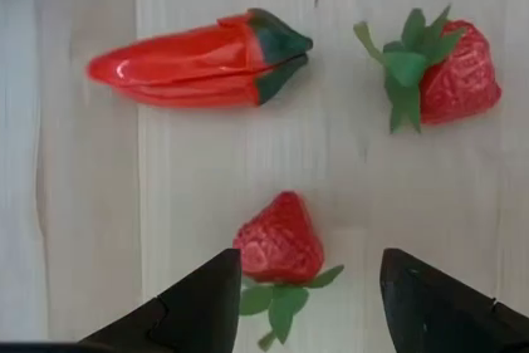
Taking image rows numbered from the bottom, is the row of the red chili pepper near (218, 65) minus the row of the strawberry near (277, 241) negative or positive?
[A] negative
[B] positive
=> B
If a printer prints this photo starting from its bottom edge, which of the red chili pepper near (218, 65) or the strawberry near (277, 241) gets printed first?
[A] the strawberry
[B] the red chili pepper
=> A
